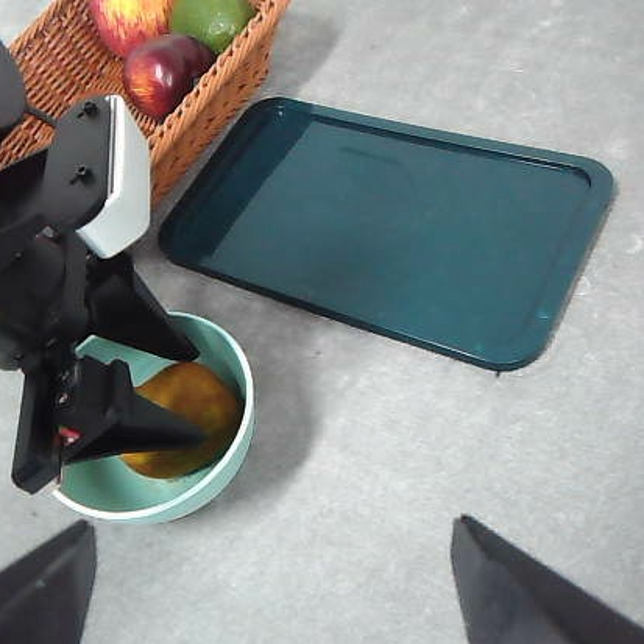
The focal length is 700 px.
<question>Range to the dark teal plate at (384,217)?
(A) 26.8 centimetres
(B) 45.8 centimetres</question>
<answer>(B)</answer>
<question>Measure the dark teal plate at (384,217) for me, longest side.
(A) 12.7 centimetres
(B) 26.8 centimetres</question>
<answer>(B)</answer>
